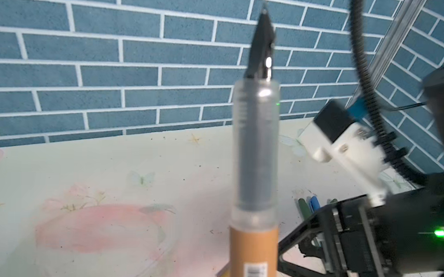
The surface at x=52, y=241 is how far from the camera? 37.4 centimetres
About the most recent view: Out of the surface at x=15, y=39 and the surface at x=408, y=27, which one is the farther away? the surface at x=408, y=27
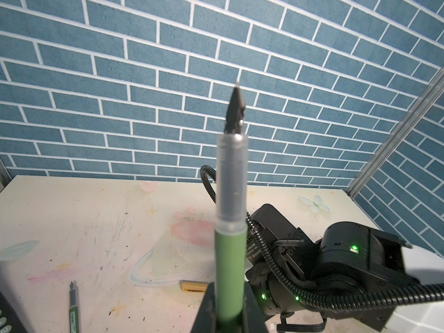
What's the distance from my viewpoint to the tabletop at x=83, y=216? 44.0 centimetres
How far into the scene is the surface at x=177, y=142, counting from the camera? 53.9 centimetres
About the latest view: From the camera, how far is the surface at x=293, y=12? 42.5 centimetres
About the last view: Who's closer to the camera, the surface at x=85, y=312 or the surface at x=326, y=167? the surface at x=85, y=312
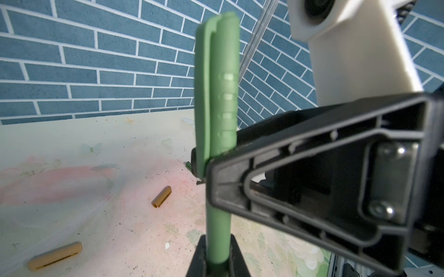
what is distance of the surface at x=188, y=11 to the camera 43.8 centimetres
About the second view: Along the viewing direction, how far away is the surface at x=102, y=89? 43.6 centimetres
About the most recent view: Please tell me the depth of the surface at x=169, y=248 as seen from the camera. 31.1 centimetres
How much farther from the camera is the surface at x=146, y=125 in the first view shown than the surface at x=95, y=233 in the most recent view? 29.1 centimetres
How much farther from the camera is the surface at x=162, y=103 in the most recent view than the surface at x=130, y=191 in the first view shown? 13.3 centimetres
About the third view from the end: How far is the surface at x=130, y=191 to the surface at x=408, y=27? 71.7 centimetres
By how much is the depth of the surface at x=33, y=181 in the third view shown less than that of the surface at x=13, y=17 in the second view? 6.1 centimetres
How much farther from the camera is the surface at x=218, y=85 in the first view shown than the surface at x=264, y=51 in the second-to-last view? 13.0 centimetres
